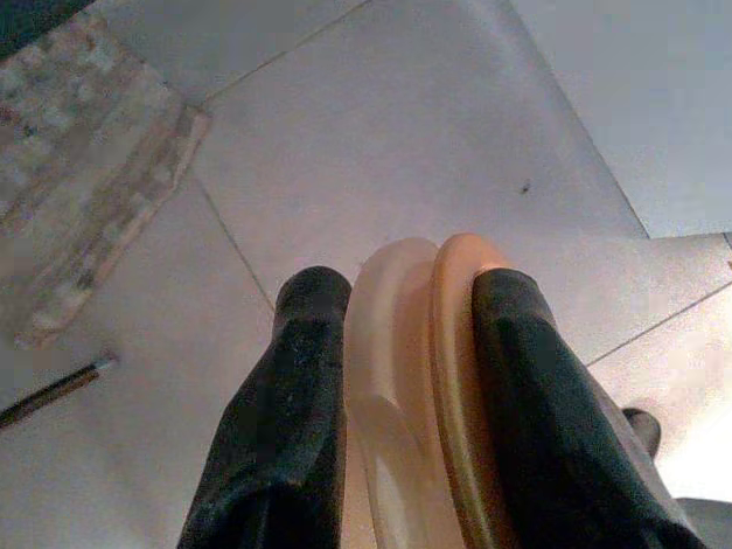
what depth is the stone threshold strip at (90, 171) at
No need to be exact. Tell me briefly.
The stone threshold strip at (90, 171) sits about 0.65 m away.
Hey, which is nearer the camera, the point at (448, 158) or the point at (462, 259)? Tell me briefly.
The nearer one is the point at (462, 259).
From the point at (462, 259), how far is the stone threshold strip at (90, 171)? No need to be exact. Tell me briefly.
About 0.70 m, straight-line.
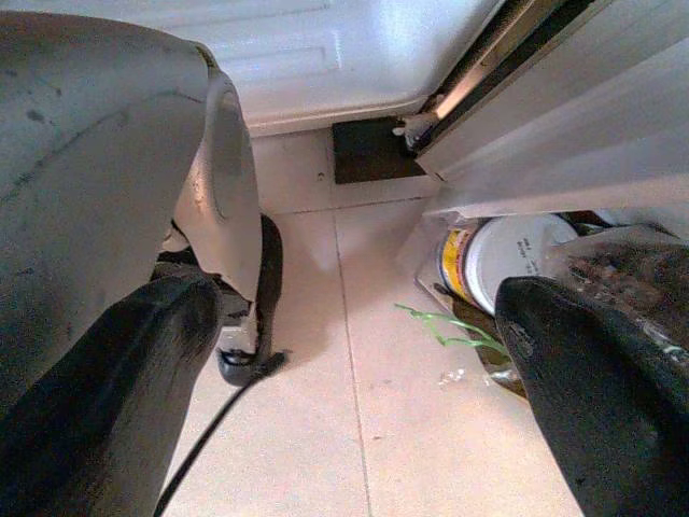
what depth is the beige tiled floor at (312, 432) at
No need to be exact. Tell me briefly.
The beige tiled floor at (312, 432) sits about 0.58 m away.
Hey, which is nearer the camera, the point at (332, 84) or the point at (476, 108)? Tell me briefly.
The nearer one is the point at (476, 108).
From the point at (332, 84), how far is the beige tiled floor at (312, 432)? No need to be exact. Tell me briefly.
About 0.43 m, straight-line.
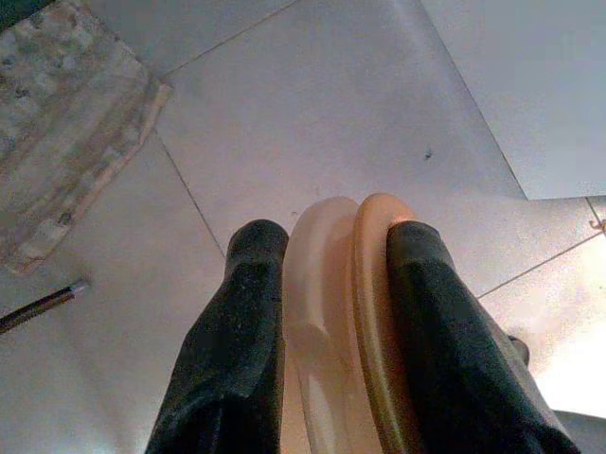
what depth is the orange lid at (356, 311) at
No need to be exact. Tell me briefly.
The orange lid at (356, 311) sits about 0.07 m away.
From the orange lid at (356, 311), how far is the point at (516, 128)? No need to be exact. Tell me briefly.
About 0.62 m, straight-line.
